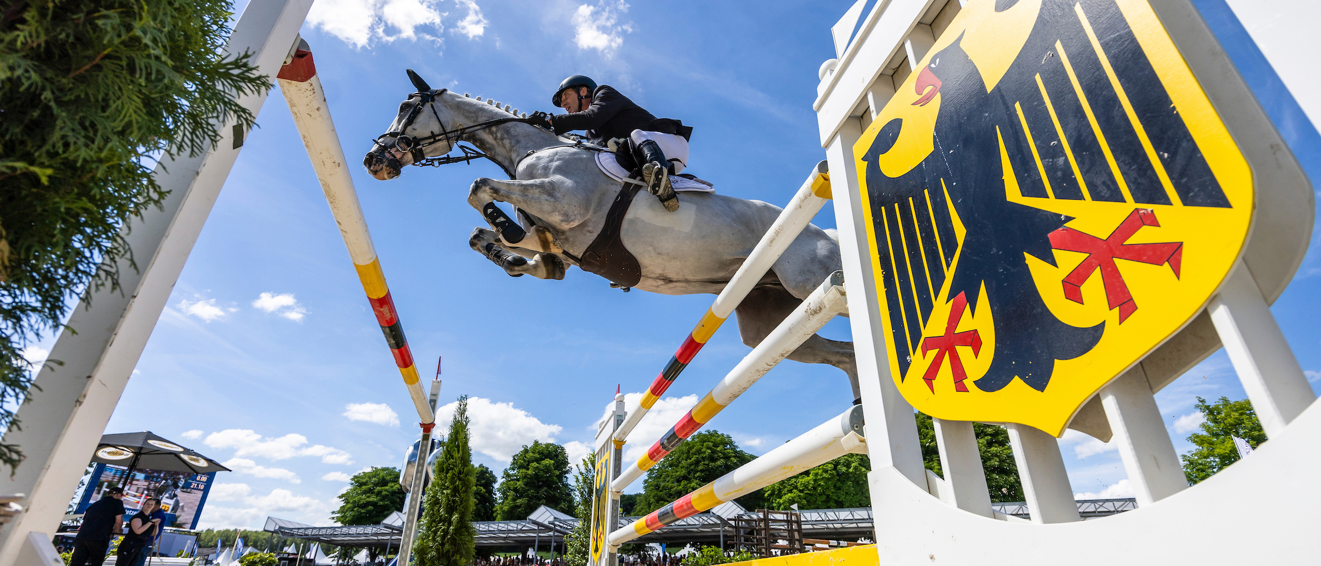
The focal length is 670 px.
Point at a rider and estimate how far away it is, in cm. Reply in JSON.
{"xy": [622, 126], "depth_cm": 438.6}
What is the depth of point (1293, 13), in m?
1.294
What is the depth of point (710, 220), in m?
3.585
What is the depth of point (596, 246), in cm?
367.2
